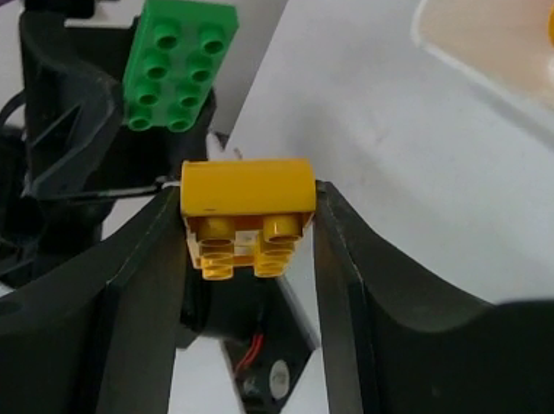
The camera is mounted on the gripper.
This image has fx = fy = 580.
After exchanging the positions of the yellow lego at column 247, row 211 and the green lego at column 183, row 37, would the camera see the green lego at column 183, row 37 as the nearer of the two?
=> yes
Rotate this image 180 degrees: would the yellow lego at column 247, row 211 then appear lower than the green lego at column 183, row 37?
=> no
